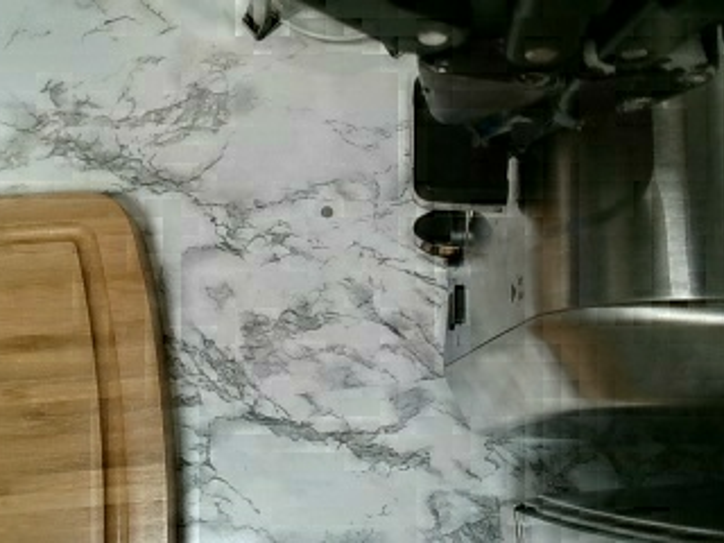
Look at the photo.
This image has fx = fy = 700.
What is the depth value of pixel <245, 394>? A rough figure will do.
approximately 32 cm
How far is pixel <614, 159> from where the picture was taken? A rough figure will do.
approximately 16 cm
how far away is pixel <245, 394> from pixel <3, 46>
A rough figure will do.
approximately 22 cm
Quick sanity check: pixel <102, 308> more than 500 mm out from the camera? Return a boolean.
false
